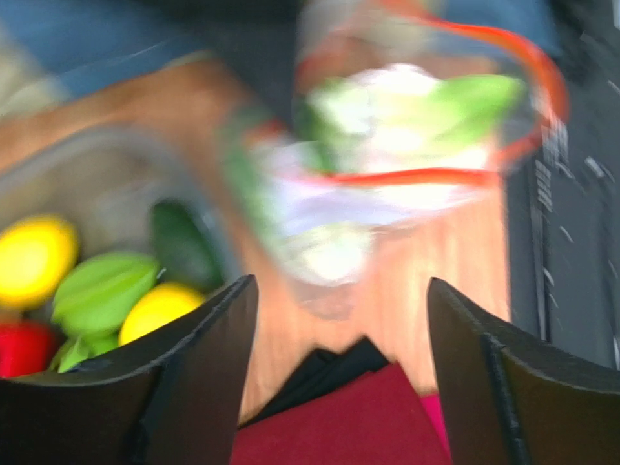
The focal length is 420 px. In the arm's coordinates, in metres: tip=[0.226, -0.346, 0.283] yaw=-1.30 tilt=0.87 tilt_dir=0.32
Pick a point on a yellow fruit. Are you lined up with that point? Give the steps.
Yellow fruit: at (171, 301)
Spot straight below the gripper: (362, 254)
Gap right in the picture ~ -0.166 m
Gap up in the picture ~ -0.040 m
Picture right, in the arm's axes = (cos(yaw), sin(yaw)) = (cos(-1.30), sin(-1.30)) = (0.267, -0.964)
Picture up, in the arm's axes = (-sin(yaw), cos(yaw)) = (0.964, 0.267)
Move = gap right * picture right + gap up * picture up = -0.166 * (0.267, -0.964) + (-0.040) * (0.964, 0.267) = (-0.083, 0.149) m
Goal = tip + move = (0.226, -0.346) + (-0.083, 0.149) = (0.143, -0.197) m
Length of the move = sqrt((-0.083)**2 + 0.149**2) = 0.171 m
Lined up (within 0.02 m)? 0.171 >= 0.02, so no
